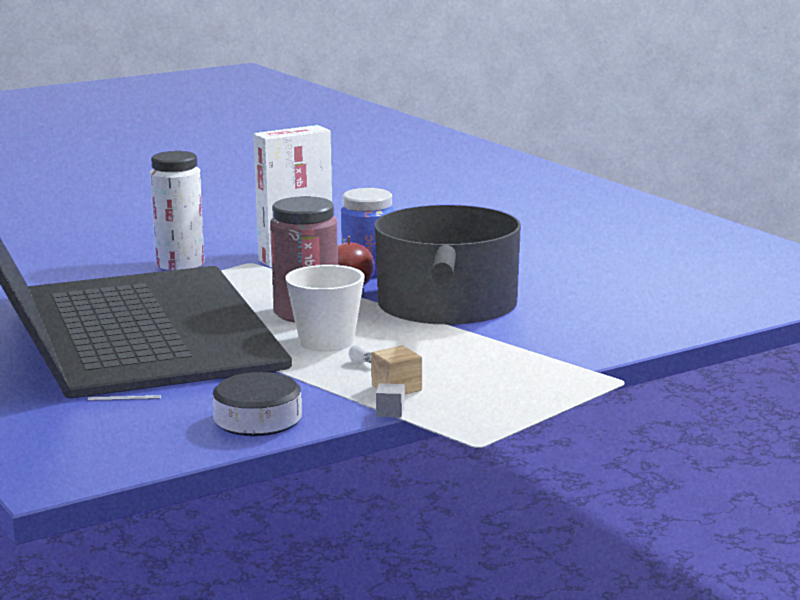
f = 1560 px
1. Is the distance from the camera to the jar at column 177, row 210 smaller than the distance from the camera to the cube at column 397, row 368?
no
2. Is the distance from the camera to the bulb at column 359, row 354 smaller than the distance from the camera to the surface at column 458, row 12?
yes
3. Is the distance from the camera to the surface at column 115, row 70 smaller than the distance from the camera to the surface at column 117, row 299?
no
4. Is the distance from the camera to the surface at column 546, row 132 smaller than the distance from the camera to the surface at column 216, row 285?
no
5. From the camera, how far is the surface at column 54, row 214 in m? Digits only.
2.23
6. distance camera the surface at column 54, row 158
[m] Digits only.
2.55
7. Find the real distance, not the image one, between the cube at column 397, row 368 and the bulb at column 359, row 354. [m] Digits only.
0.09
